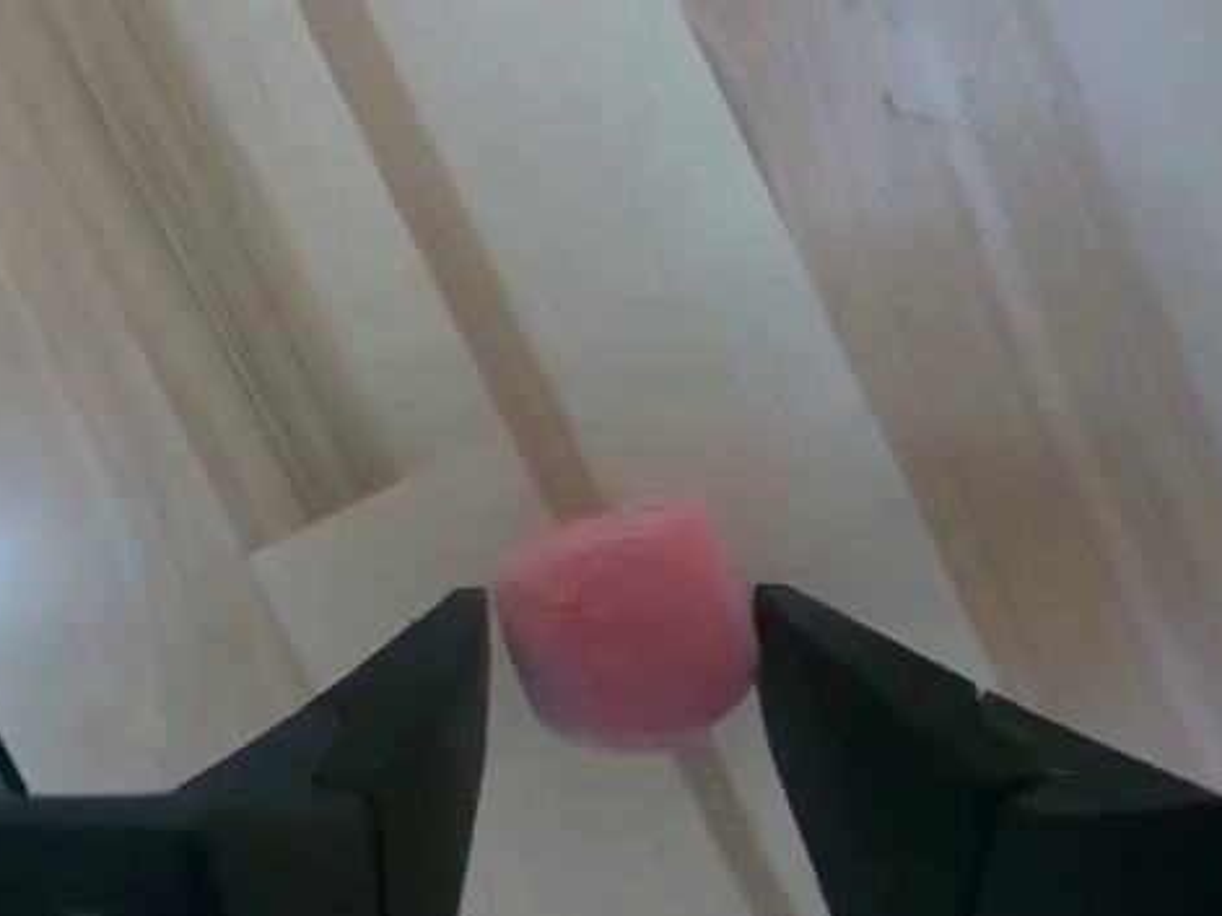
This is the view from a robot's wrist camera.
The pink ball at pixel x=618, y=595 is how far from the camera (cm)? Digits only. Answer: 9.9
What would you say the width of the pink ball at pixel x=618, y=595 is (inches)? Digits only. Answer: 1.1
